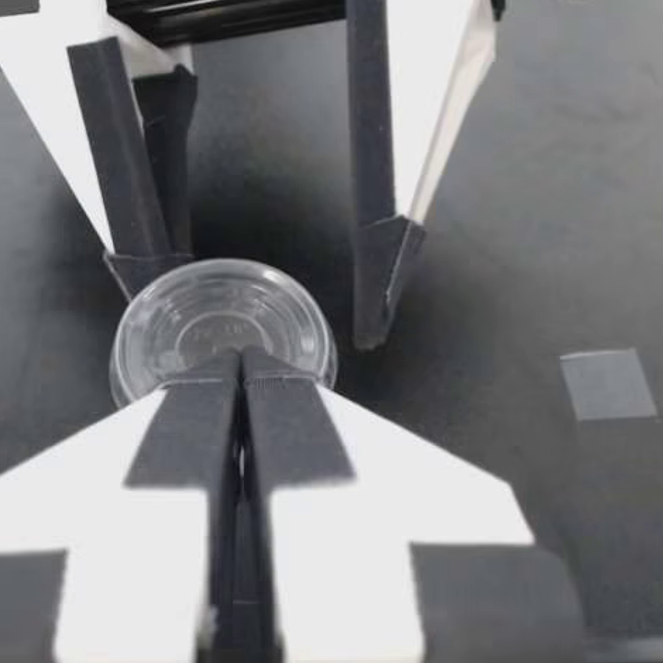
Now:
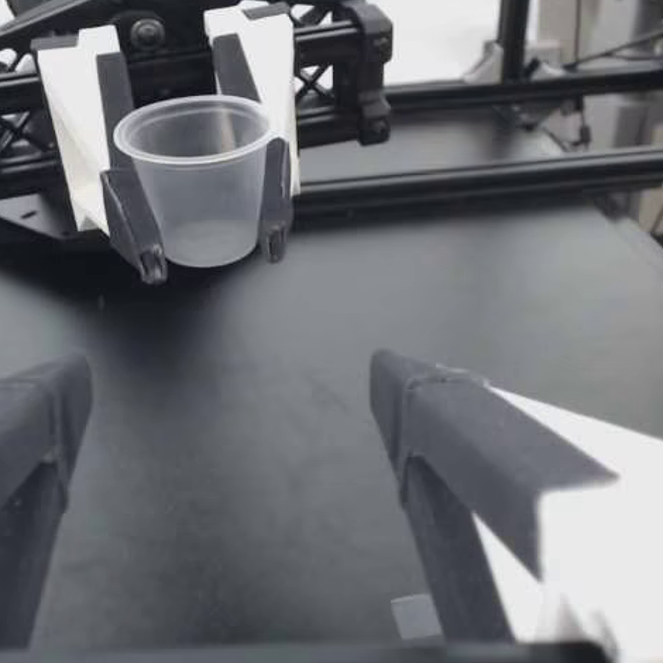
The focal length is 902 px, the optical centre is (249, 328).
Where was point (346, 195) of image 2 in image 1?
out of view
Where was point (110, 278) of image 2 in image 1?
out of view
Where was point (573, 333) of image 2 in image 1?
out of view
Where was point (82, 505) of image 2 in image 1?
hidden
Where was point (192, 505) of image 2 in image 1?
[254, 173]
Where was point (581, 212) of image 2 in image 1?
out of view
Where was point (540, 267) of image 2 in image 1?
out of view
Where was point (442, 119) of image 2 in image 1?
out of view
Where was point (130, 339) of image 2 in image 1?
out of view
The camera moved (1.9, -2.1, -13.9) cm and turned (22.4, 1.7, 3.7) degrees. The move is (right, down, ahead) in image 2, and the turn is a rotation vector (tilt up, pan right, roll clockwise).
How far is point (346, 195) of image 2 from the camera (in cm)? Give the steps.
Same point in image 1: out of view, so can't triangulate
Depth by eye ~ 57.1 cm
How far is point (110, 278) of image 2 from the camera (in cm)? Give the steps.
Same point in image 1: out of view, so can't triangulate
Depth by eye ~ 52.7 cm
